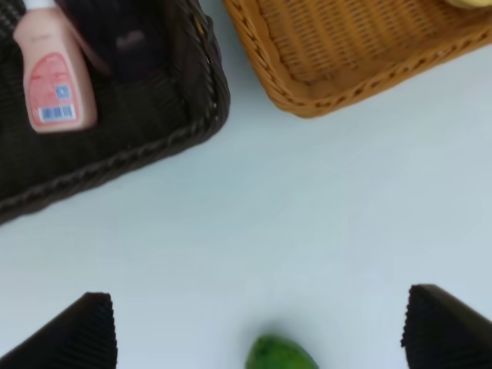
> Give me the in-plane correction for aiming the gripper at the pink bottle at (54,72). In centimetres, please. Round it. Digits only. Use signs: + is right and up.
[-15, +2]
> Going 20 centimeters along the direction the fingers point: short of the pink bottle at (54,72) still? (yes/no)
Yes.
